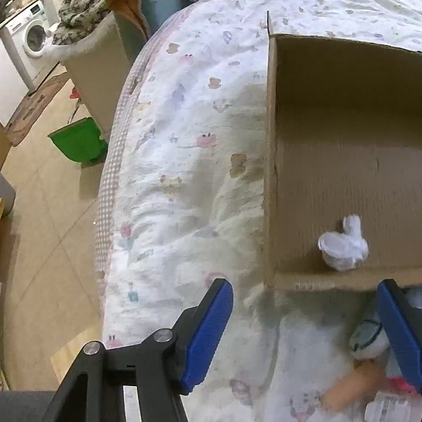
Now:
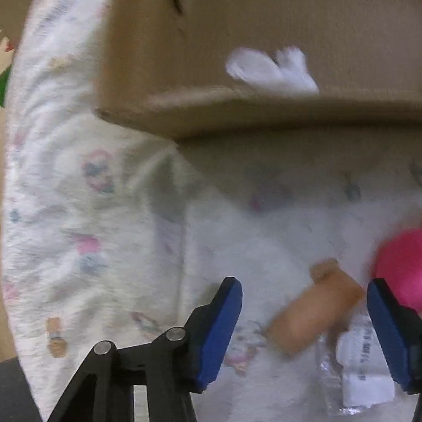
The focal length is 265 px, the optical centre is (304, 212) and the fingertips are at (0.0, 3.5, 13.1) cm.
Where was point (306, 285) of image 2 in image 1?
[349, 370]
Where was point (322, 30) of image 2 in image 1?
[372, 195]
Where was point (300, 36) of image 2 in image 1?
[357, 202]
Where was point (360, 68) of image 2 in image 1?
[397, 227]
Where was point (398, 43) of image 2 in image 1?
out of view
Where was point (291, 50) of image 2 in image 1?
[352, 218]
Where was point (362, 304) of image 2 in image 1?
[383, 385]
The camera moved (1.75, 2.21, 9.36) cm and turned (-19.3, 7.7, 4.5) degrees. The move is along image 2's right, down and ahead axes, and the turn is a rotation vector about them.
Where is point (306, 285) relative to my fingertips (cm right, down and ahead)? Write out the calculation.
Same point in image 1: (349, 370)
Lens distortion: too large to triangulate
Depth: about 14.0 cm
Right of the camera = (x - centre x) * depth / focal length = (306 - 304) * 14.0 / 265 = 0.1 cm
Down from the camera = (y - centre y) * depth / focal length = (285 - 212) * 14.0 / 265 = 3.9 cm
Offset = (right, down, depth) - fingertips = (0.1, 3.9, 14.0) - (0.0, 3.5, 13.1) = (0.1, 0.4, 0.9) cm
Between the fingers? maybe
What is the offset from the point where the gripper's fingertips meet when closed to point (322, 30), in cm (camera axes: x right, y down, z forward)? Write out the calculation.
Same point in image 1: (372, 195)
Lens distortion: too large to triangulate
Depth: about 15.3 cm
Right of the camera: about 1.2 cm
Down from the camera: about -12.7 cm
Offset = (right, down, depth) - fingertips = (1.2, -12.7, 15.3) - (0.0, 3.5, 13.1) = (1.2, -16.2, 2.2) cm
Between the fingers? no
